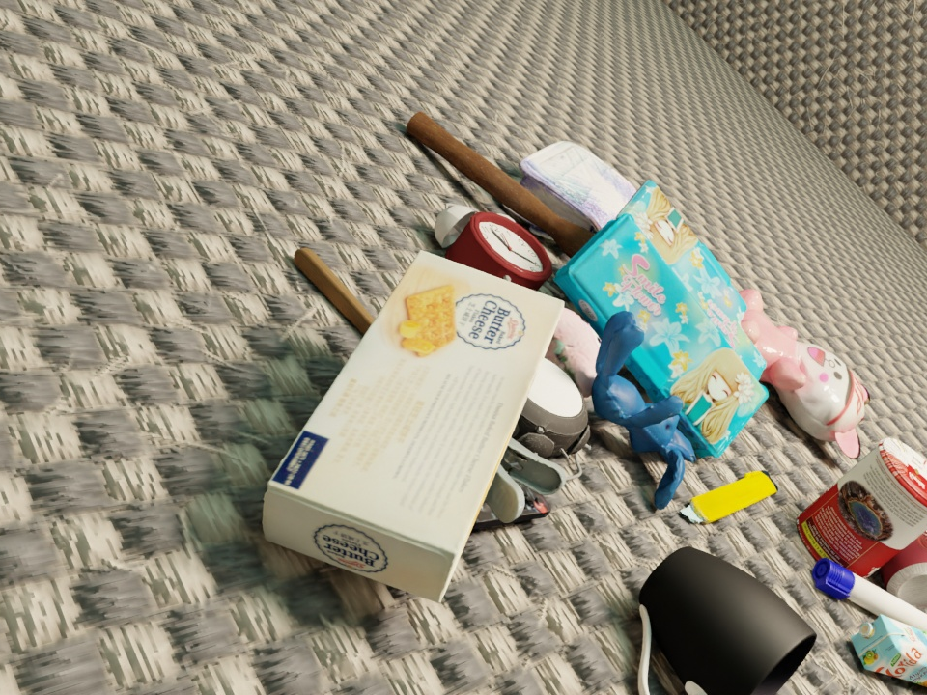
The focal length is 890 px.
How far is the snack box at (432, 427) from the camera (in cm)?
52.7
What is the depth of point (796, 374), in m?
0.99
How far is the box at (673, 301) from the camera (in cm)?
84.0
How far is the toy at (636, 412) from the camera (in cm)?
73.5
